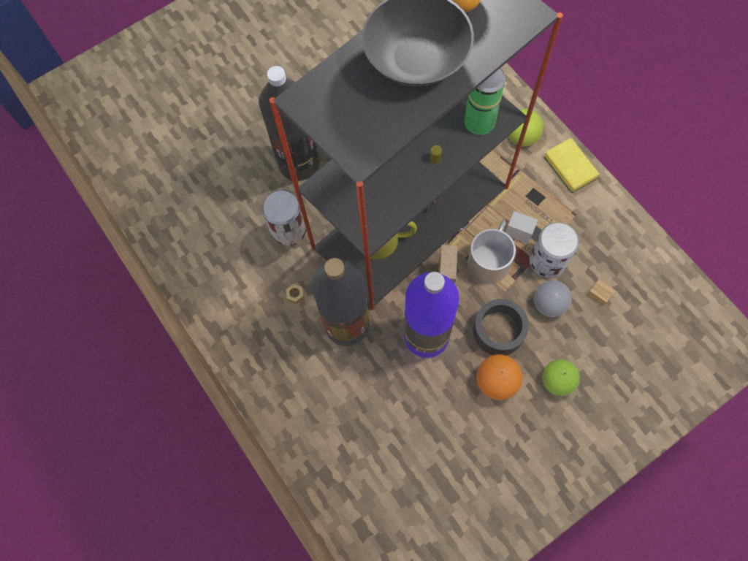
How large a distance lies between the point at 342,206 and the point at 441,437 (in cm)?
46.7

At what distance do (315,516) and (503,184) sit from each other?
75.1 cm

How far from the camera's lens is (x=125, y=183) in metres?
1.542

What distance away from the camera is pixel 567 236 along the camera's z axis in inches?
53.26

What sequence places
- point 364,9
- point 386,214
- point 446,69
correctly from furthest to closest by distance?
point 364,9 → point 386,214 → point 446,69

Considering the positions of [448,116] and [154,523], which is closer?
[448,116]

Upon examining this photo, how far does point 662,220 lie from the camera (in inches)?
85.34

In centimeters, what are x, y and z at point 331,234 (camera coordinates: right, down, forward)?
(-8.7, -9.4, 147.9)

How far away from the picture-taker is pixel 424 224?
1480 millimetres

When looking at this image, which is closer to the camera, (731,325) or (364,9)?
(731,325)

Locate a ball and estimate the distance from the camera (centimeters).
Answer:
[552,298], 135.9 centimeters

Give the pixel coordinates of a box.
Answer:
(448, 261)

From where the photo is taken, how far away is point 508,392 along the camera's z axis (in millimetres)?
1309

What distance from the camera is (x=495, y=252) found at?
57.48 inches

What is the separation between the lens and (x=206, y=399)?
6.639ft

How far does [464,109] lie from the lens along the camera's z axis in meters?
1.270

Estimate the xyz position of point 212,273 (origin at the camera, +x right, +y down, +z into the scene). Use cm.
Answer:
(-32.4, -1.4, 146.7)

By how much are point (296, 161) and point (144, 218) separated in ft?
1.127

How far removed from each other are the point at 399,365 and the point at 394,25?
2.111 feet
